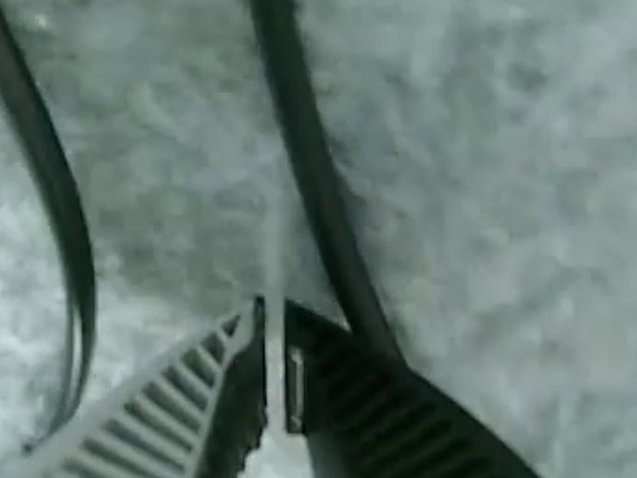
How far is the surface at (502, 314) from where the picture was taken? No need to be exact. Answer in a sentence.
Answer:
The camera sees the surface at (502, 314) at a depth of 12 centimetres.
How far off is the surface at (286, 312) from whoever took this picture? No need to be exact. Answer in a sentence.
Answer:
The surface at (286, 312) has a depth from the camera of 11 centimetres.
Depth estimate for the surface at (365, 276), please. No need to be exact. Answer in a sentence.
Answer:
In this image, the depth of the surface at (365, 276) is roughly 11 centimetres.
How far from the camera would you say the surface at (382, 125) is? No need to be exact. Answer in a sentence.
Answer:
In camera coordinates, the surface at (382, 125) has a depth of 10 centimetres.
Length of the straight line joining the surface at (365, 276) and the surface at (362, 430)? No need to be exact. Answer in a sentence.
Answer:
Between the surface at (365, 276) and the surface at (362, 430), the distance is 2 centimetres.
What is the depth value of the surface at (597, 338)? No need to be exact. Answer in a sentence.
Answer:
The estimated depth of the surface at (597, 338) from the camera is 12 centimetres.
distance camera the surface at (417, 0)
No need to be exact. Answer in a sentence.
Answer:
From the viewpoint of this photo, the surface at (417, 0) is 9 centimetres away.
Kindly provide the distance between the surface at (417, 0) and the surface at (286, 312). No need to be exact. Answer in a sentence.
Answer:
The actual distance between the surface at (417, 0) and the surface at (286, 312) is close to 5 centimetres.
